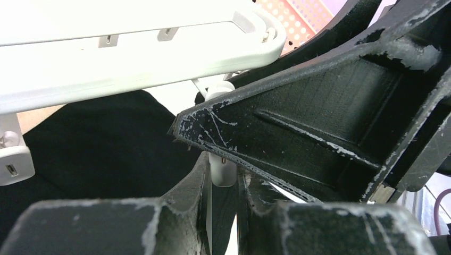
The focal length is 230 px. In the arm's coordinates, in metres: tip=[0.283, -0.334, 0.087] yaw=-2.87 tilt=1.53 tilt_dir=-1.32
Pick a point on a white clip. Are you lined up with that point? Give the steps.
White clip: pixel (16, 161)
Spot straight below the gripper: (226, 156)
Offset right in the picture: about -0.100 m
Offset up in the picture: about -0.026 m
Picture right, in the arm's axes = (cos(yaw), sin(yaw)) = (cos(-2.87), sin(-2.87)) = (-0.963, -0.268)
Picture up, in the arm's axes = (-sin(yaw), cos(yaw)) = (0.268, -0.963)
Move = offset right * picture right + offset up * picture up = -0.100 * (-0.963, -0.268) + (-0.026) * (0.268, -0.963) = (0.089, 0.052) m
New position = tip + move = (0.283, -0.334) + (0.089, 0.052) = (0.372, -0.282) m
Length of the move = sqrt(0.089^2 + 0.052^2) = 0.103 m
Lined up (within 0.02 m)? 0.103 >= 0.02, so no
